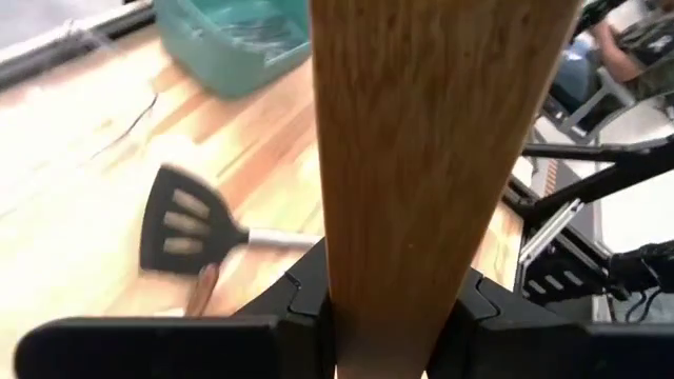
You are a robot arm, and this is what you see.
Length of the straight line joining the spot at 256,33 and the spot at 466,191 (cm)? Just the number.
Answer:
62.8
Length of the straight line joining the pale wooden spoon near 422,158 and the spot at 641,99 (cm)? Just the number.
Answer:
239.6
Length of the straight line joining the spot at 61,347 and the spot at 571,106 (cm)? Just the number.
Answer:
242.7
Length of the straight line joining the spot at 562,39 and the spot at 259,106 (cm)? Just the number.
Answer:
52.5
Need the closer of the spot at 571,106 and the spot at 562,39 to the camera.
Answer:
spot at 562,39
